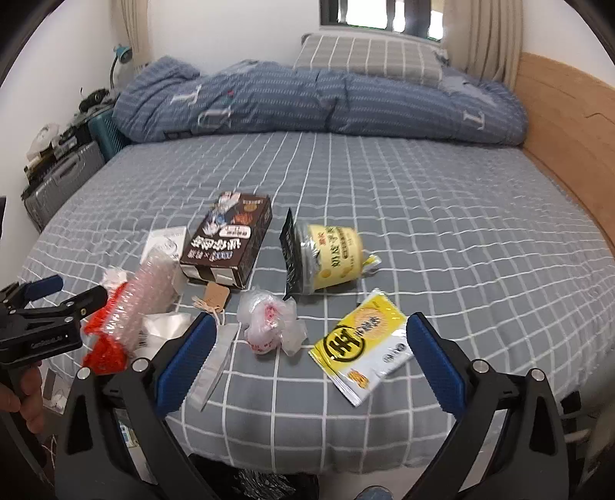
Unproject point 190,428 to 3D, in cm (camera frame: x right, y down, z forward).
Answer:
(-13.0, 18.7, 17.2)

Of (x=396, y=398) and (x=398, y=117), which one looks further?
(x=398, y=117)

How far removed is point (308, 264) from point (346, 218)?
175 millimetres

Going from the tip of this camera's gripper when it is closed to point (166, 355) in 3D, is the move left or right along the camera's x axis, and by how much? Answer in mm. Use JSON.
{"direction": "left", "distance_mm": 57}

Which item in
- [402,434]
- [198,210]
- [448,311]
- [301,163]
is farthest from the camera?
[301,163]

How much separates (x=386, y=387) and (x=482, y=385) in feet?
0.594

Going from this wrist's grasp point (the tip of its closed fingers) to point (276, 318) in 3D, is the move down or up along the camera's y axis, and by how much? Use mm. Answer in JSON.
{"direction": "down", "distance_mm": 26}

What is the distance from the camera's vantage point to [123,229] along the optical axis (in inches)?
15.21

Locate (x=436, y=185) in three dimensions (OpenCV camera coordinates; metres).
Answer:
(0.291, -0.155, 0.495)

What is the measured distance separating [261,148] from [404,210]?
469 millimetres

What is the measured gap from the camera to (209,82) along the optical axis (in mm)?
665

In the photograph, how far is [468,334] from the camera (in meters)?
0.242

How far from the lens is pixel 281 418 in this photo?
7.16 inches

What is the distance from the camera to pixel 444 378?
0.069 metres

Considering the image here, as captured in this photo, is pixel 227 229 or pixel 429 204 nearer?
pixel 227 229

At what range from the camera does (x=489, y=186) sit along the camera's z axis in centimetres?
51.7

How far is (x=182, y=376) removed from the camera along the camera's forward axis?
71mm

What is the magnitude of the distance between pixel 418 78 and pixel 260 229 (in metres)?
0.831

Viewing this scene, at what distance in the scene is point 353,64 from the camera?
0.701 metres

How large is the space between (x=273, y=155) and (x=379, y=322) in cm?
53.4

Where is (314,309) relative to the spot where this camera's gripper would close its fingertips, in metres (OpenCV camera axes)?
(0.000, 0.033, 0.145)

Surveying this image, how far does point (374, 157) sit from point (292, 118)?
0.314 metres

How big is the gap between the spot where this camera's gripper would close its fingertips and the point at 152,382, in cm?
9.1

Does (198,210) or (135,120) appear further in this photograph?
(135,120)

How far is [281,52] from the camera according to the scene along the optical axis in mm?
875

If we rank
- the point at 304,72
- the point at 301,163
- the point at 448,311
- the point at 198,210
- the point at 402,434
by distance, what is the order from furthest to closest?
the point at 304,72 → the point at 301,163 → the point at 198,210 → the point at 448,311 → the point at 402,434

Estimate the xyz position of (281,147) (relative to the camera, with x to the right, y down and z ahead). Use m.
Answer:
(-0.094, -0.309, 0.659)
